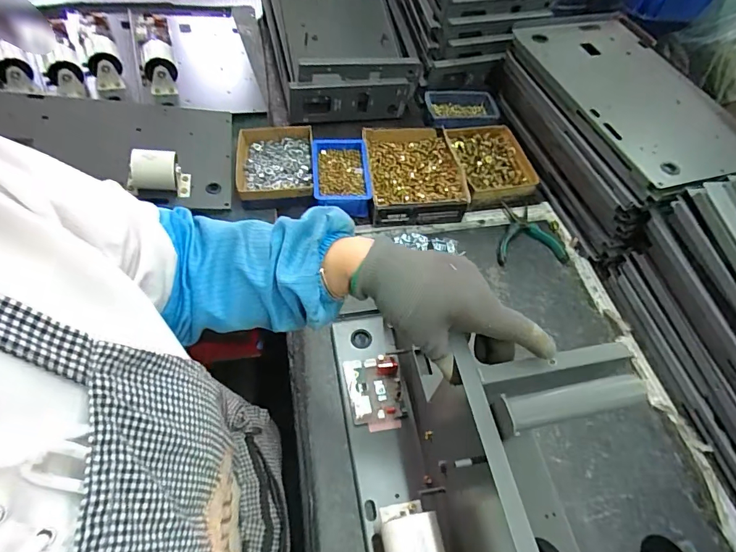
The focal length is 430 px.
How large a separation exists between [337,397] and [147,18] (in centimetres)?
101.9

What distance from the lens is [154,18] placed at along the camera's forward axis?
1036 mm

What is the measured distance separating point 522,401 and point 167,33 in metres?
1.11

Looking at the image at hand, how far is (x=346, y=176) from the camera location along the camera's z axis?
773mm

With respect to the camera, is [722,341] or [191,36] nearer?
[722,341]

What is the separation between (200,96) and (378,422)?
2.651 feet

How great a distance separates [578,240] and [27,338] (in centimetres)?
78.2

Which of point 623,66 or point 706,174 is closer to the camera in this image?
point 706,174

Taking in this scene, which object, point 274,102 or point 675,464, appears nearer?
point 675,464

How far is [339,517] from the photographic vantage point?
51.3 centimetres

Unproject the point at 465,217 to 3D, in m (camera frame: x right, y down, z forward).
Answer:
(0.179, -0.108, 0.795)

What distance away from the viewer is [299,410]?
0.59 metres

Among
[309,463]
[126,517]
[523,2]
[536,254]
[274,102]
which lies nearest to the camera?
[126,517]

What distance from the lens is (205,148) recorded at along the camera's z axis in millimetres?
818

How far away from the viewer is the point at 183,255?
369 millimetres

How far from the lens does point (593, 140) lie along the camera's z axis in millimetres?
688

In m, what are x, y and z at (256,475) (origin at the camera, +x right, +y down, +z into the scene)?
(-0.110, 0.197, 0.431)

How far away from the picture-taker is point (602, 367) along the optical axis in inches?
14.47

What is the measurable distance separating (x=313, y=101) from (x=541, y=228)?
50.5cm

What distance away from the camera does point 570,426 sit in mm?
601

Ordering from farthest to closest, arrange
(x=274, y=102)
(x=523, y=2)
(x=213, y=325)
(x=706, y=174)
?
(x=274, y=102), (x=523, y=2), (x=706, y=174), (x=213, y=325)

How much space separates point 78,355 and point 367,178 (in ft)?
2.01

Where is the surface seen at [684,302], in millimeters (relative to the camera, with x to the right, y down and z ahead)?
(454, 38, 623)
